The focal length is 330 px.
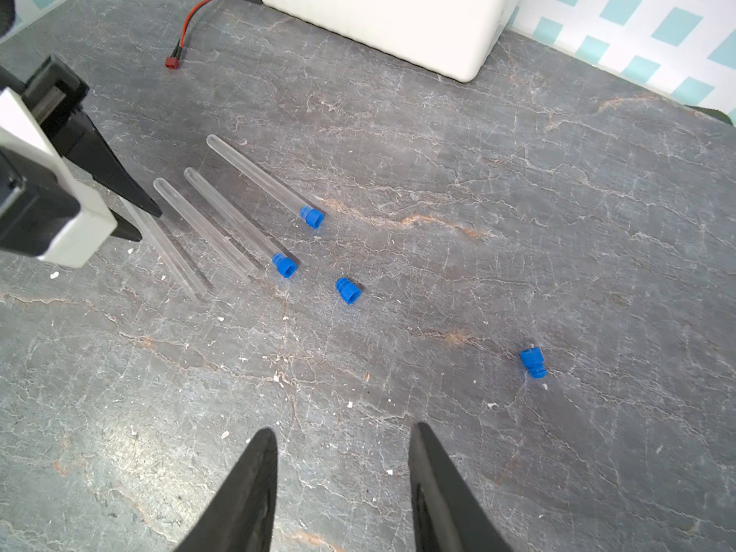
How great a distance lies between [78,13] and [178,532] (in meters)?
0.62

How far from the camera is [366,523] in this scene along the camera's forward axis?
9.36 inches

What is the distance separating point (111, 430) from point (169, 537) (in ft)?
0.29

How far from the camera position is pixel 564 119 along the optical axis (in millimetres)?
389

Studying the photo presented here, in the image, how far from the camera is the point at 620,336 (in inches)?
11.87

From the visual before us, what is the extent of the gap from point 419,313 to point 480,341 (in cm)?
5.5

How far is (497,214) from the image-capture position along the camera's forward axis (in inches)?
13.30

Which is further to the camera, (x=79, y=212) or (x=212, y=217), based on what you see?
(x=212, y=217)

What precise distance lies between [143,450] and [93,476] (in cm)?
3.8

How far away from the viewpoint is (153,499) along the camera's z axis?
0.757 ft

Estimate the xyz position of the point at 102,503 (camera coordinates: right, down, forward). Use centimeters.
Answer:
(-19.8, 15.8, 22.7)

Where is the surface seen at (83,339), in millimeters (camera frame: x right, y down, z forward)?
(-252, 52, 266)

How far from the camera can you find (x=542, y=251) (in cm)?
32.6

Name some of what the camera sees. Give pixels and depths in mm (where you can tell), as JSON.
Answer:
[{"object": "outermost bare tube", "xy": [178, 264], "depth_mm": 295}, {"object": "red-tipped wire", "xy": [183, 33]}]

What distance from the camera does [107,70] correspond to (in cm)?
38.1

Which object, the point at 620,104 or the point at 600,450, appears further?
the point at 620,104

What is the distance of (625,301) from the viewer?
31.4 cm

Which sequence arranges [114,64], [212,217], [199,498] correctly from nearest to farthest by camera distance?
[199,498], [212,217], [114,64]
